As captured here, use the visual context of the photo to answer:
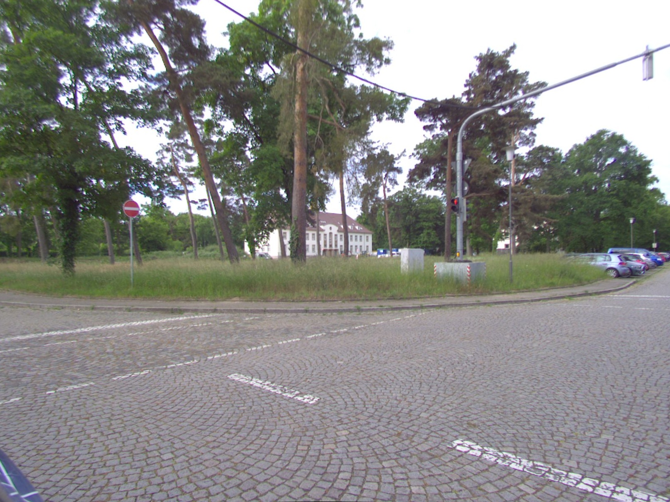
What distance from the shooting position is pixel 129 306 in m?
12.7

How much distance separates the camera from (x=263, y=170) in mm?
24085

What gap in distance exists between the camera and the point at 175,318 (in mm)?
10710

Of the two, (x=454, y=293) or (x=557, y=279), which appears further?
(x=557, y=279)

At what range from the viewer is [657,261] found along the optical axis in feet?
137

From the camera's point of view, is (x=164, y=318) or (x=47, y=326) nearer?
(x=47, y=326)

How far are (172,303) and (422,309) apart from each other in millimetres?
7851

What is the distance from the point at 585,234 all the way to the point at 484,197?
6182cm

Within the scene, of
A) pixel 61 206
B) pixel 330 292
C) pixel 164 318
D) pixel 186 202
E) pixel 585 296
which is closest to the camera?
pixel 164 318

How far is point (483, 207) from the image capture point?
102 feet

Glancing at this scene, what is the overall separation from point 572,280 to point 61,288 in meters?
20.9

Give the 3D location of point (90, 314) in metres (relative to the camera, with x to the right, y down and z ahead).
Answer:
(-6.88, 1.73, 11.62)

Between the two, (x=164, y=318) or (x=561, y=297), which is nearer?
(x=164, y=318)

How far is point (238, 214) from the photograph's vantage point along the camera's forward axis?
6848 centimetres

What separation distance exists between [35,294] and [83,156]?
220 inches

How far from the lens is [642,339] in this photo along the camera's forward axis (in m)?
7.40

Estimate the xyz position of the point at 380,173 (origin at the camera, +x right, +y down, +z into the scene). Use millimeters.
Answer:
(1652, -2743, 15164)

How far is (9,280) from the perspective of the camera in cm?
1931

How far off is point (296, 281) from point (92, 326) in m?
6.22

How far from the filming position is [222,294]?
13408 millimetres

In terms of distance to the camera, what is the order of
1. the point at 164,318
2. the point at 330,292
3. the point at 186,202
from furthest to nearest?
the point at 186,202 > the point at 330,292 > the point at 164,318

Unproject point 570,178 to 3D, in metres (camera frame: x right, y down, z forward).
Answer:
(44.97, -13.43, 80.43)

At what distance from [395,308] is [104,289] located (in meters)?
10.2
